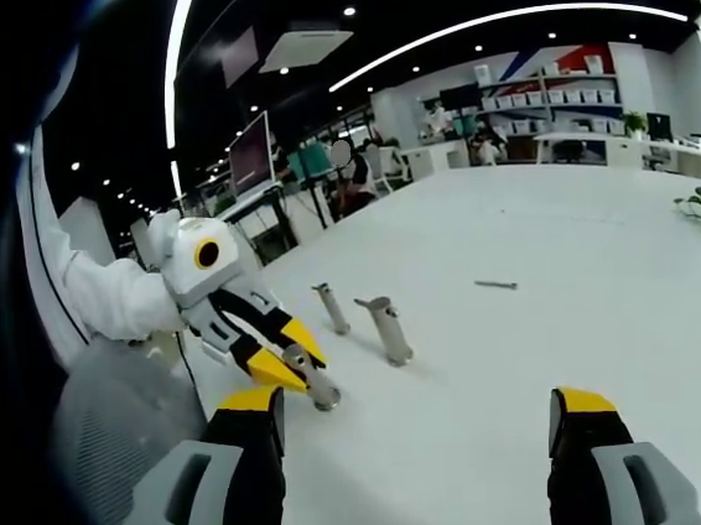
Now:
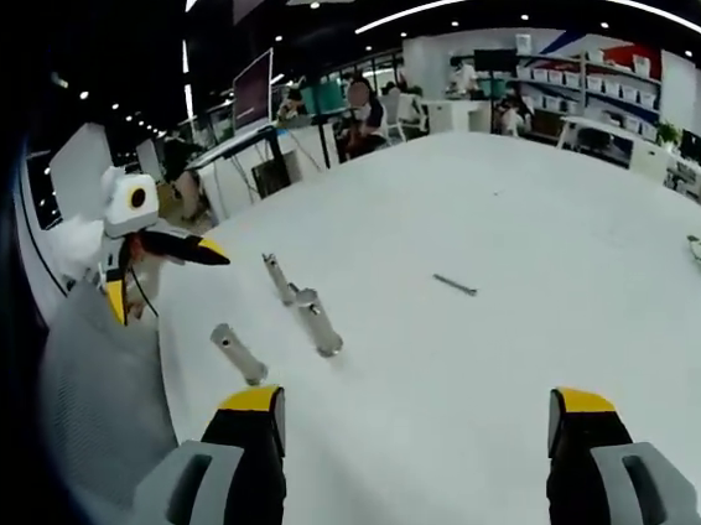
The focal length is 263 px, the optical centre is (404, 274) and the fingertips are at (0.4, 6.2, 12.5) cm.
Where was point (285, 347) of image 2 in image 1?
[352, 366]
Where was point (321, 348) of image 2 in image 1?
[393, 358]
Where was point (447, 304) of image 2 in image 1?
[495, 302]
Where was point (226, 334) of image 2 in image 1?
[300, 352]
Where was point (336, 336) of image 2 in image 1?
[406, 345]
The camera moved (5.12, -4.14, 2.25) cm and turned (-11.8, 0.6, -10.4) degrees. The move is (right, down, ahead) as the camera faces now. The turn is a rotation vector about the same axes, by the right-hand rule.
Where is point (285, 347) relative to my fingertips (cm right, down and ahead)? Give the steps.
Same point in image 1: (352, 366)
Lens distortion: too large to triangulate
Depth ≈ 23.0 cm
Right of the camera ≈ -11.6 cm
Down from the camera ≈ 7.1 cm
Offset = (right, down, depth) - fingertips = (-11.6, 7.1, 23.0) - (0.4, 6.2, 12.5) = (-12.0, 0.9, 10.5) cm
Between the fingers? no
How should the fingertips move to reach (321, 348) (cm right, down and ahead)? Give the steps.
Same point in image 1: (393, 358)
Lens distortion: too large to triangulate
Depth ≈ 21.7 cm
Right of the camera ≈ -7.4 cm
Down from the camera ≈ 6.5 cm
Offset = (right, down, depth) - fingertips = (-7.4, 6.5, 21.7) - (0.4, 6.2, 12.5) = (-7.8, 0.3, 9.2) cm
Between the fingers? no
